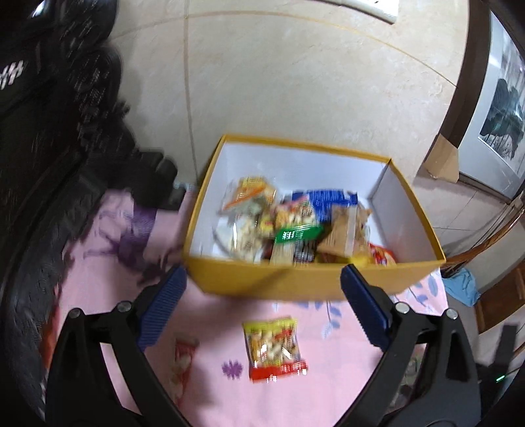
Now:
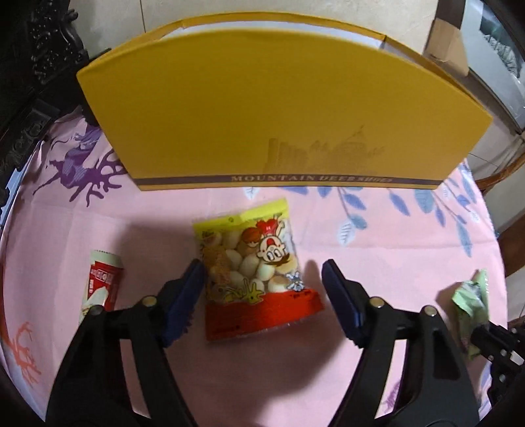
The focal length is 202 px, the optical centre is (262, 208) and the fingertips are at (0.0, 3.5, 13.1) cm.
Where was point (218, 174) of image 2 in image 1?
[257, 291]
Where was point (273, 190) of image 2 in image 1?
[289, 306]
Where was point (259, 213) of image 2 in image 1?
[282, 323]
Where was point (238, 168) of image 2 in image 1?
[269, 287]
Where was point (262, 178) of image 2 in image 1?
[283, 296]
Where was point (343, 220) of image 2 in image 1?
[326, 323]
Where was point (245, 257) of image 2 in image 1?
[275, 345]
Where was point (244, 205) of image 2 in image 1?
[273, 314]
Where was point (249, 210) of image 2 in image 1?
[276, 319]
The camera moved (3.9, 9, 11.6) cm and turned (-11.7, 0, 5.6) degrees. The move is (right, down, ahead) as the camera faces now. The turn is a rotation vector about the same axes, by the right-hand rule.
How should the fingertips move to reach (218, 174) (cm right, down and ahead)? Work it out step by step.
In image 1: (257, 291)
Lens distortion: too large to triangulate
Estimated depth ≈ 14.7 cm
Right of the camera = (x - centre x) * depth / focal length = (218 - 262) * 14.7 / 202 = -3.2 cm
Down from the camera = (y - centre y) * depth / focal length = (174 - 208) * 14.7 / 202 = -2.5 cm
From the fingertips = (right, down, depth) - fingertips = (-3.2, -2.5, 14.7) - (0.0, 3.5, 13.1) = (-3.2, -6.0, 1.6) cm
Between the fingers? no
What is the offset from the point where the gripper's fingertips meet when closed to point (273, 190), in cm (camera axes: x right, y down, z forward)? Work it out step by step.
In image 1: (289, 306)
Lens distortion: too large to triangulate
Estimated depth ≈ 16.2 cm
Right of the camera = (x - centre x) * depth / focal length = (273 - 262) * 16.2 / 202 = 0.9 cm
Down from the camera = (y - centre y) * depth / focal length = (190 - 208) * 16.2 / 202 = -1.4 cm
From the fingertips = (right, down, depth) - fingertips = (0.9, -1.4, 16.2) - (0.0, 3.5, 13.1) = (0.9, -4.9, 3.1) cm
Between the fingers? no
